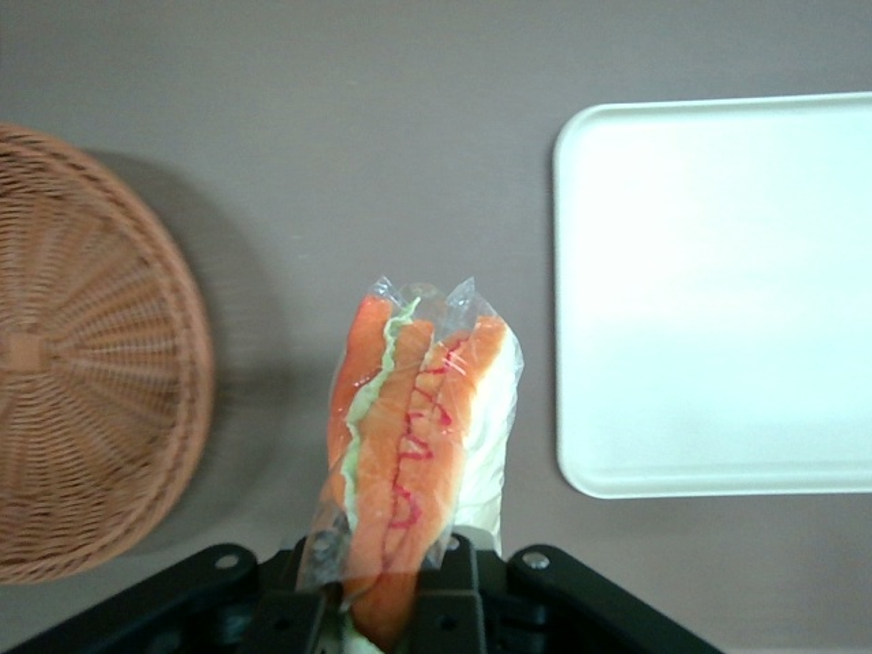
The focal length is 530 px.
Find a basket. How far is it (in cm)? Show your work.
Location: (96, 368)
Opposite edges: (106, 169), (106, 559)
Size in pixels = 559 - 169 = 390 px
Real size ≈ 24.3 cm
Distance from the camera = focal length · real size / size in pixels = 530 · 24.3 / 390 = 33.0 cm
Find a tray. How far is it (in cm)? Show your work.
Location: (715, 293)
Opposite edges: (711, 102), (717, 495)
Size in pixels = √((717 - 711)² + (495 - 102)²) = 393 px
Real size ≈ 27.0 cm
Distance from the camera = focal length · real size / size in pixels = 530 · 27.0 / 393 = 36.4 cm
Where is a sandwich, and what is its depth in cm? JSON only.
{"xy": [416, 450], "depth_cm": 12.7}
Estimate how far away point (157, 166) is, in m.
0.362
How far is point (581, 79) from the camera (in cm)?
34.8
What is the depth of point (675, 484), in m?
0.375
